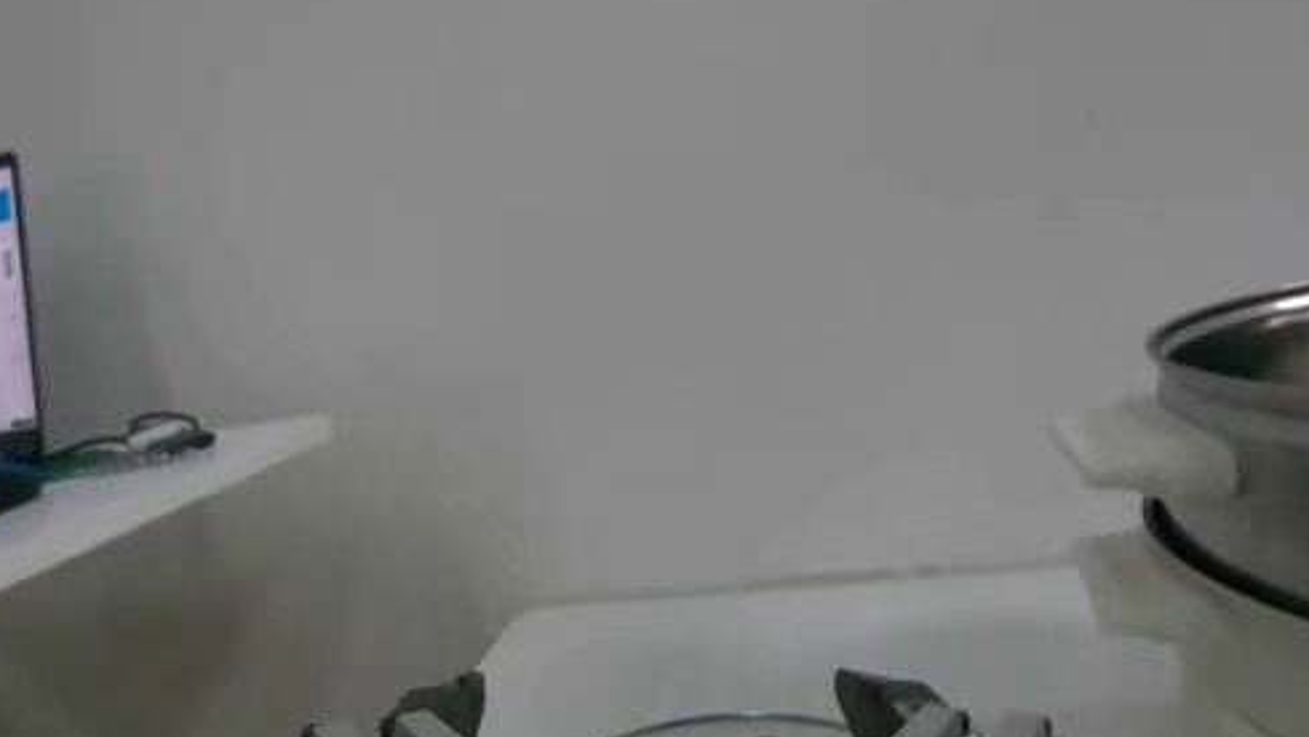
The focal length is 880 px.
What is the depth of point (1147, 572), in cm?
34.1
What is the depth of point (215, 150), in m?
0.747
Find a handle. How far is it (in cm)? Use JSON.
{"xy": [1134, 447], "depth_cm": 31.2}
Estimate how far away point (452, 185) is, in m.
0.706
